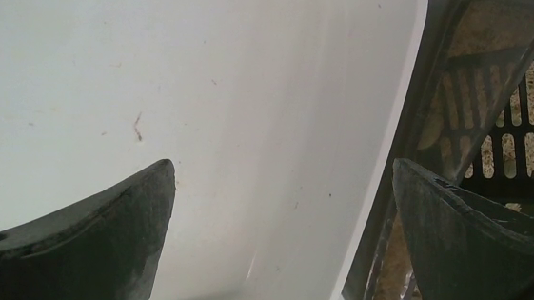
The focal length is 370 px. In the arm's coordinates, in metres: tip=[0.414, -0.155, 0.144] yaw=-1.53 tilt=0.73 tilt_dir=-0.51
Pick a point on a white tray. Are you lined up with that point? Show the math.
White tray: pixel (227, 35)
Where the gripper would land if lowered straight down: (207, 105)
Offset right in the picture ≈ 0.015 m
Offset up in the picture ≈ 0.047 m
Picture right, in the arm's axes = (cos(yaw), sin(yaw)) = (cos(-1.53), sin(-1.53)) = (0.041, -0.999)
Picture up, in the arm's axes = (-sin(yaw), cos(yaw)) = (0.999, 0.041)
Move = offset right × picture right + offset up × picture up = 0.015 × (0.041, -0.999) + 0.047 × (0.999, 0.041) = (0.048, -0.013) m
New position = tip + move = (0.414, -0.155) + (0.048, -0.013) = (0.462, -0.168) m
Length of the move = √(0.048² + (-0.013)²) = 0.050 m
Lined up (within 0.02 m)? 0.050 ≥ 0.02, so no
